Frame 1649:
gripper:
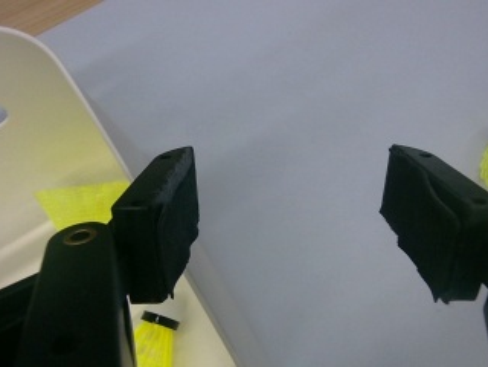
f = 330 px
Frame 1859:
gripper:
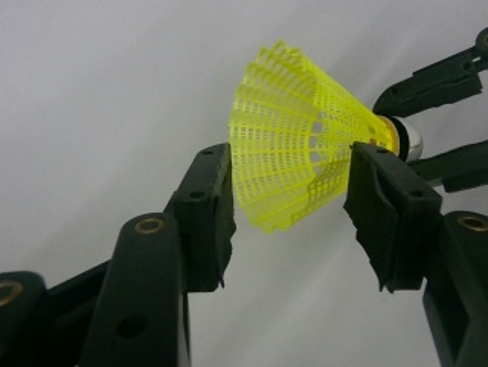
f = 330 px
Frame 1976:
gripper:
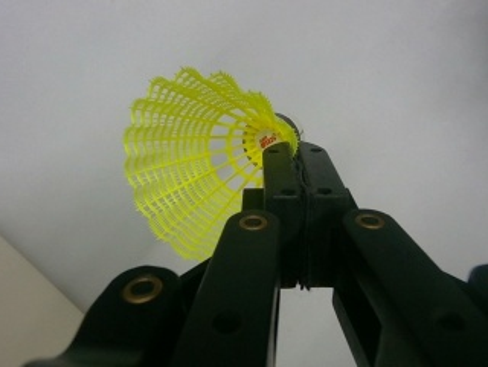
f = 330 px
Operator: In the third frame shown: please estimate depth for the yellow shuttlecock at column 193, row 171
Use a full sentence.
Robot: The distance from the camera to the yellow shuttlecock at column 193, row 171 is 17 cm.
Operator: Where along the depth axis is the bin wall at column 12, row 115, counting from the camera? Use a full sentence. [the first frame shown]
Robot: From where the picture was taken, the bin wall at column 12, row 115 is about 19 cm away.
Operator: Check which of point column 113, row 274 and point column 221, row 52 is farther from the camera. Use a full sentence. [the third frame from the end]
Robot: Of point column 113, row 274 and point column 221, row 52, the one sitting further away is point column 221, row 52.
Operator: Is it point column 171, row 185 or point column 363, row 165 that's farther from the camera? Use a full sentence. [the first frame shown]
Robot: When point column 171, row 185 and point column 363, row 165 are compared by camera distance, the farther is point column 363, row 165.
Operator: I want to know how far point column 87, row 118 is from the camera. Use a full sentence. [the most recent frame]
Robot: The distance from the camera to point column 87, row 118 is 25 cm.
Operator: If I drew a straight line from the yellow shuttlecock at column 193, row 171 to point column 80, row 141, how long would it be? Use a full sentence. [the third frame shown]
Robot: Going straight from the yellow shuttlecock at column 193, row 171 to point column 80, row 141 covers 12 cm.
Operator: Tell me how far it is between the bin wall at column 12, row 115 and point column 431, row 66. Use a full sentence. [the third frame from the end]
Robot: The Euclidean distance from the bin wall at column 12, row 115 to point column 431, row 66 measures 33 cm.
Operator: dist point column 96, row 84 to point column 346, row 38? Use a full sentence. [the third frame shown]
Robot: distance from point column 96, row 84 to point column 346, row 38 is roughly 20 cm
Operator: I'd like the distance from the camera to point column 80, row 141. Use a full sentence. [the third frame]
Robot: The distance between the camera and point column 80, row 141 comes out to 24 cm.
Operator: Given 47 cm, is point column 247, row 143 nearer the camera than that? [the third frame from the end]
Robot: Yep
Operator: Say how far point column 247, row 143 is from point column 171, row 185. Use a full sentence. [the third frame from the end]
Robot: Measured in 3D, the distance from point column 247, row 143 to point column 171, row 185 is 20 cm.
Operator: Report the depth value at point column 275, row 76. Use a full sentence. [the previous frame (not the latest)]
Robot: The camera sees point column 275, row 76 at a depth of 12 cm.
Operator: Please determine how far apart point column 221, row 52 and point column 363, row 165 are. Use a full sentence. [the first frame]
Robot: The actual distance between point column 221, row 52 and point column 363, row 165 is close to 16 cm.
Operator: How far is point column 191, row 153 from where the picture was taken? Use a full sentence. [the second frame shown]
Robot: The camera sees point column 191, row 153 at a depth of 19 cm.
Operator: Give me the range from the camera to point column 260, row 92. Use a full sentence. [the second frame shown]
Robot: Seen from the camera, point column 260, row 92 lies at a depth of 13 cm.
